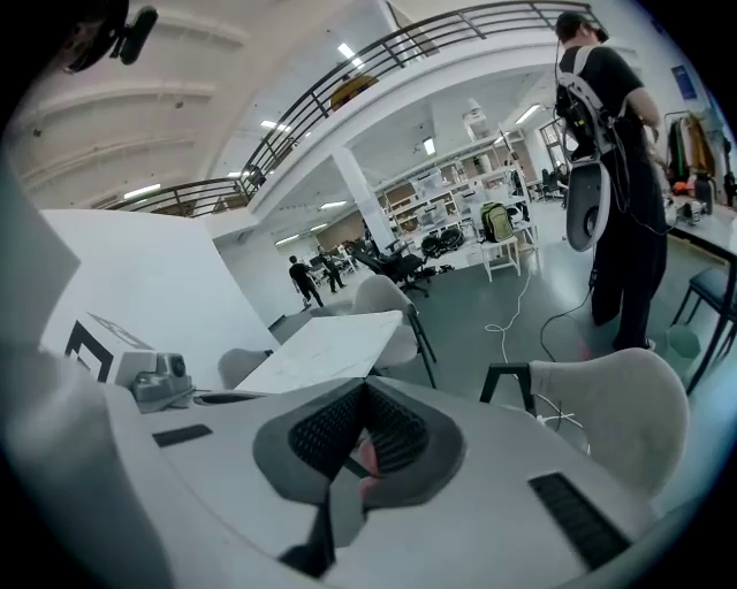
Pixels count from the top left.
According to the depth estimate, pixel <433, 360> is 1.31 metres from the camera.
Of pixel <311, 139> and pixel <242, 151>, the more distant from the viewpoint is pixel <242, 151>.
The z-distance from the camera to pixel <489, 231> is 1.60 metres.
